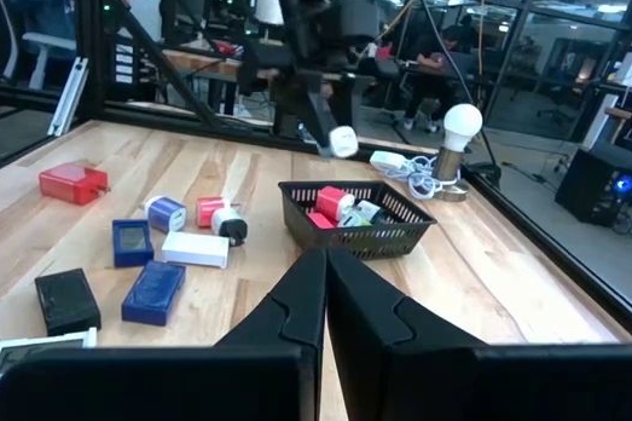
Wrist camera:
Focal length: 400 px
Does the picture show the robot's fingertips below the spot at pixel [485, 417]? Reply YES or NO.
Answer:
NO.
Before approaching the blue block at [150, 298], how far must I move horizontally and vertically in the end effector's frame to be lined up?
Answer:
To center the blue block at [150, 298] on the tool axis, the gripper moves 126 millimetres to the left and 122 millimetres down.
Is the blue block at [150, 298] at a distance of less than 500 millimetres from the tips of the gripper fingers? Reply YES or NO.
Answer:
YES
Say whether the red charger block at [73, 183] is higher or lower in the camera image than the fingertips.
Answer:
The red charger block at [73, 183] is higher in the camera image.
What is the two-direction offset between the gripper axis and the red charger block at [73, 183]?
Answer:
The in-plane displacement from the gripper axis to the red charger block at [73, 183] amounts to 261 millimetres to the left and 76 millimetres down.
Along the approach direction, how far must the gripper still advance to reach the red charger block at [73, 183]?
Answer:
Still 321 millimetres.
